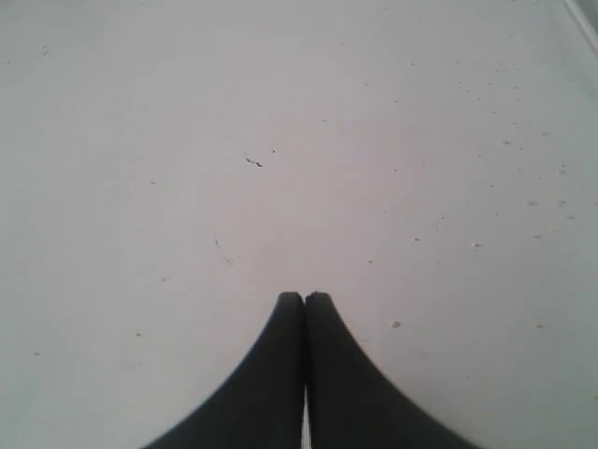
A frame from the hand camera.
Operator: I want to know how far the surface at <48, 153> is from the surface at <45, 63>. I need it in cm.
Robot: 12.9
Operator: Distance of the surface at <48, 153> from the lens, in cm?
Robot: 33.5
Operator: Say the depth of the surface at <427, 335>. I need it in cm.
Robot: 23.2
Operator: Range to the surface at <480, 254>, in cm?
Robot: 26.1
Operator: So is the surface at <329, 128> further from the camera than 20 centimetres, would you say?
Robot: yep
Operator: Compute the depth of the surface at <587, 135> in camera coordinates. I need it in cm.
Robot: 32.0
